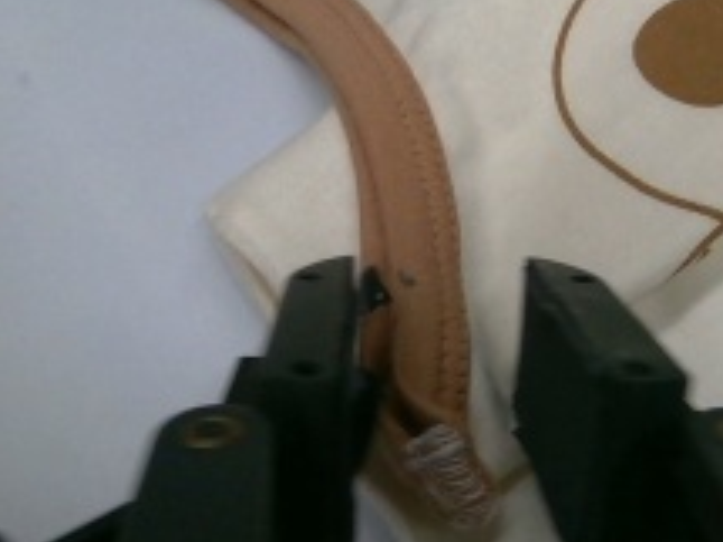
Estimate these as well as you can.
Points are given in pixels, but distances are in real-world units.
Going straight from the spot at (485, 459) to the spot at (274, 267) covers 44 mm.
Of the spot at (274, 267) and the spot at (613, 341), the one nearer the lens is the spot at (613, 341).
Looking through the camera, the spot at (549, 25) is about 135 mm away.
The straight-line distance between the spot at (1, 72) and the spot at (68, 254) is 55 mm.
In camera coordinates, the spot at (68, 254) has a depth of 141 mm.
